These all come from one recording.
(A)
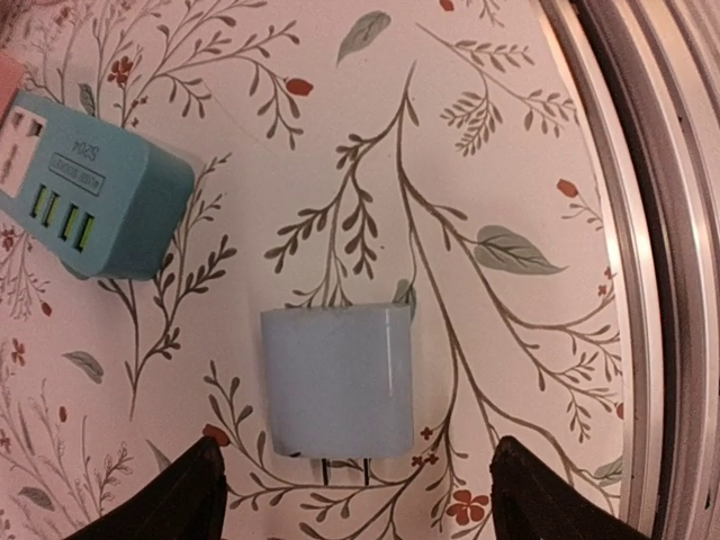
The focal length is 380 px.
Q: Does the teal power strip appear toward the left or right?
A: left
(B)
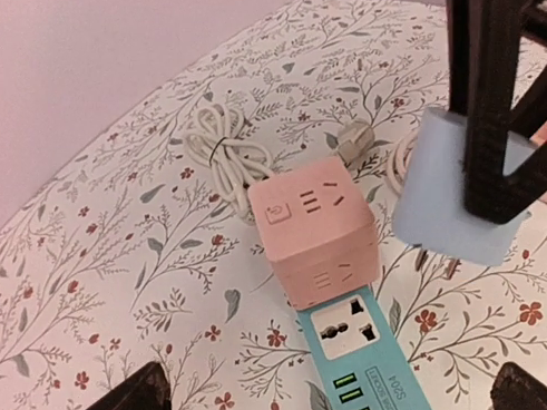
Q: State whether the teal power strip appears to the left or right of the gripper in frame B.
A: right
